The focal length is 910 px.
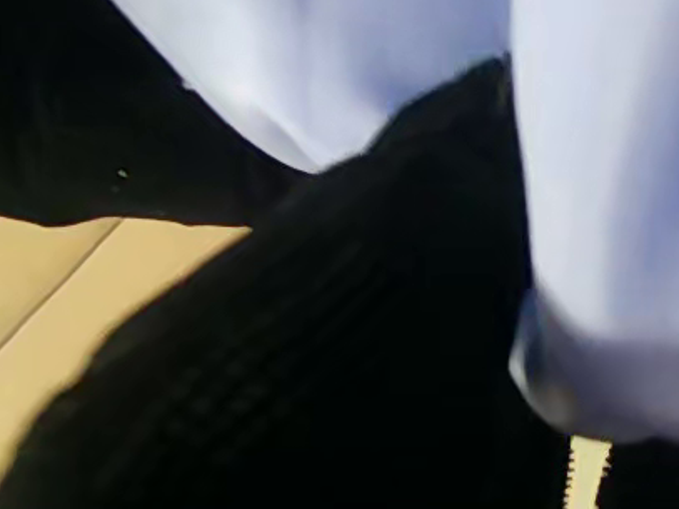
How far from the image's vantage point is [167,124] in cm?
15.2

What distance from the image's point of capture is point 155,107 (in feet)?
0.495

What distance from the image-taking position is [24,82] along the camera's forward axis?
5.89 inches

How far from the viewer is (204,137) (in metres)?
0.153

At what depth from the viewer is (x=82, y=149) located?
153mm

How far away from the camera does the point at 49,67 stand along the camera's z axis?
0.149 m

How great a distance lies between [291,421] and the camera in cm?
6.8

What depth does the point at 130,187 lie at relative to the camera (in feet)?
0.517

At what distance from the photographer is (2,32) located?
0.147 metres
